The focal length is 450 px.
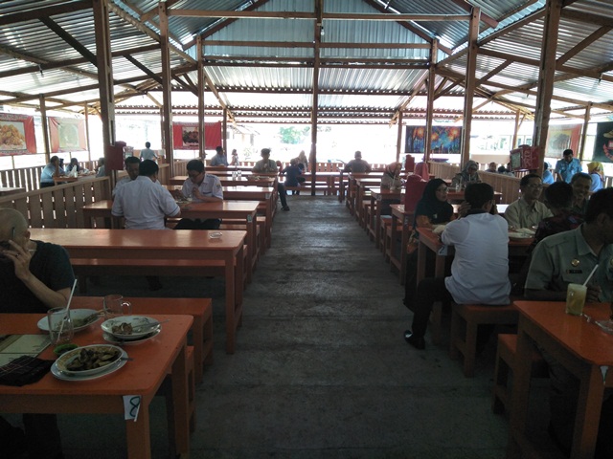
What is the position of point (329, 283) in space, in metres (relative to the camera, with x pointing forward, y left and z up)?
(5.15, -0.27, -0.62)

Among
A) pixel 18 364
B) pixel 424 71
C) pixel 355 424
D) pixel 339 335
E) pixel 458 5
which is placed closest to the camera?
pixel 18 364

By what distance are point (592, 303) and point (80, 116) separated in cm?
1834

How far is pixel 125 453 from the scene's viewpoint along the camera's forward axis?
225 cm

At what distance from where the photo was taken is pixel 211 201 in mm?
5262

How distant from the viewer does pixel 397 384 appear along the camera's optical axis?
298 cm

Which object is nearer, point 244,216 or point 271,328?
point 271,328

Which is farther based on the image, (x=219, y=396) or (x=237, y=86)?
(x=237, y=86)

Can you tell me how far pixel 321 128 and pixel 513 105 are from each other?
48.2 ft

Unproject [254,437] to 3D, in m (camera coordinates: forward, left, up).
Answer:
(2.43, 0.28, -1.12)

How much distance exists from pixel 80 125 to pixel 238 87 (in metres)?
5.48

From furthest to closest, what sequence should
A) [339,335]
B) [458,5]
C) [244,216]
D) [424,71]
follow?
1. [424,71]
2. [458,5]
3. [244,216]
4. [339,335]

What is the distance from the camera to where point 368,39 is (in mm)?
12141

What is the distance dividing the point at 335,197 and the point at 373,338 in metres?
9.47

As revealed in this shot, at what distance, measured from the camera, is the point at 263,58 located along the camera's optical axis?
38.8 ft

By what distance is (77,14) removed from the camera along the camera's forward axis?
7129 millimetres

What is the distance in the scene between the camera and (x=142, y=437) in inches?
60.5

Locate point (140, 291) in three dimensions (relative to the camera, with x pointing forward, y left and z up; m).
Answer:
(4.74, 1.74, -0.65)

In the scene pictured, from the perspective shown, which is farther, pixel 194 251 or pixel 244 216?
pixel 244 216

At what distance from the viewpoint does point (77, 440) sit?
2354 millimetres

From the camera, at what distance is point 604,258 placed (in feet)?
7.84

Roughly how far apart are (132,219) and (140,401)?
11.0 ft

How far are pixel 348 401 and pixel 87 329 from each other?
5.22 feet
